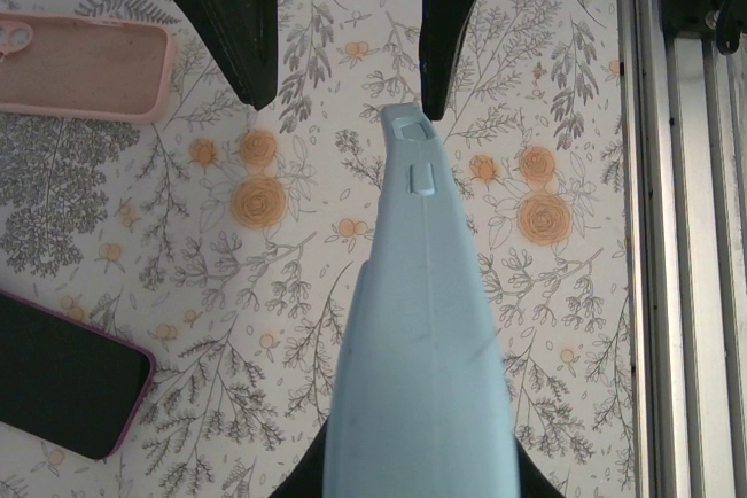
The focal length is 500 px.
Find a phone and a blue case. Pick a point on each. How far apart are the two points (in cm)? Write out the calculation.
Phone: pixel (16, 363), depth ≈ 31.6 cm
Blue case: pixel (419, 440), depth ≈ 5.2 cm
Difference in the image plane ≈ 26.1 cm
Depth difference = 31.6 − 5.2 = 26.4 cm
Distance = √(difference in the image plane² + depth difference²) = √(26.1² + 26.4²) = 37.1 cm
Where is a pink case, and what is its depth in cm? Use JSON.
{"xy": [44, 64], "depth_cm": 36.3}
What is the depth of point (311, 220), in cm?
35.0
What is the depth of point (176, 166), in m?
0.354
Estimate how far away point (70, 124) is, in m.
0.358
